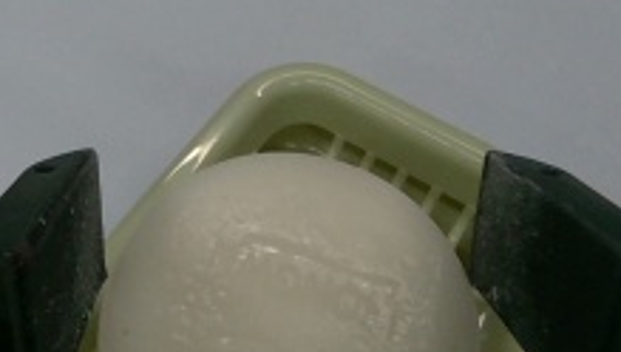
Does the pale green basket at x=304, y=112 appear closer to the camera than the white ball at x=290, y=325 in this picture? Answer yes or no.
no
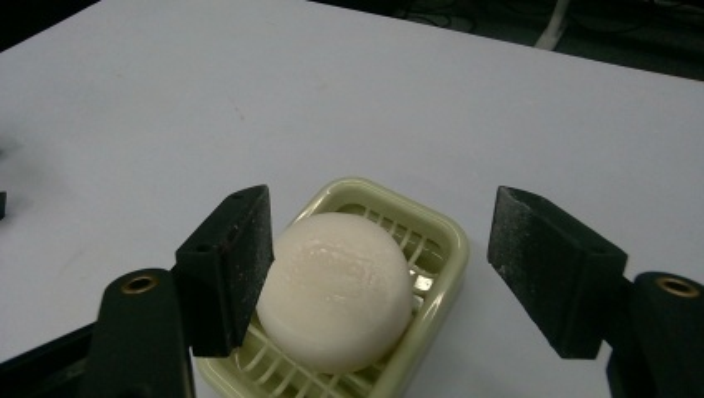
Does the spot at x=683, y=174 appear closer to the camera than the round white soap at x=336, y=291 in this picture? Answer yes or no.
no
